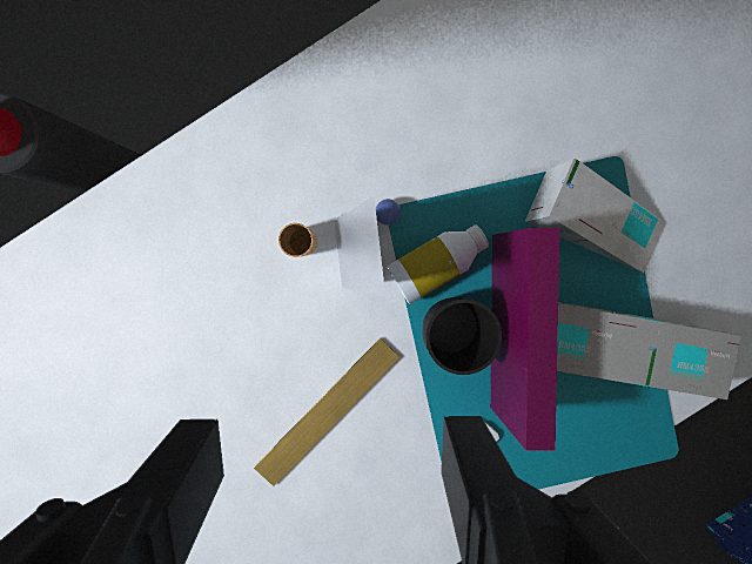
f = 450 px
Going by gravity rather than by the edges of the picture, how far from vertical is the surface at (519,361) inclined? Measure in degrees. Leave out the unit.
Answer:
0
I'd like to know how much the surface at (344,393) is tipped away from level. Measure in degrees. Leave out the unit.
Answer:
0
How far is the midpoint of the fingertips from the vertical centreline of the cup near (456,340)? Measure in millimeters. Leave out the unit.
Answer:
117
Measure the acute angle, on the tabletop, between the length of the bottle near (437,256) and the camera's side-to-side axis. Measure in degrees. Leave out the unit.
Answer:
31
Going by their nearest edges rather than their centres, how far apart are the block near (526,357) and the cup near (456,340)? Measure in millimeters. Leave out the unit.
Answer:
10
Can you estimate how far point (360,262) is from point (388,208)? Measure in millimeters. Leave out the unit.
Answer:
105
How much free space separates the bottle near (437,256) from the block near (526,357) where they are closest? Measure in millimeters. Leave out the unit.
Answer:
12
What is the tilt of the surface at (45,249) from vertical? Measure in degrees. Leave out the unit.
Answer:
90
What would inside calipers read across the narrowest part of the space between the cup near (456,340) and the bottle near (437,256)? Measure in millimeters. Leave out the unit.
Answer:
14
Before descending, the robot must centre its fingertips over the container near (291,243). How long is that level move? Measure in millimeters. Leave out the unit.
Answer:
97
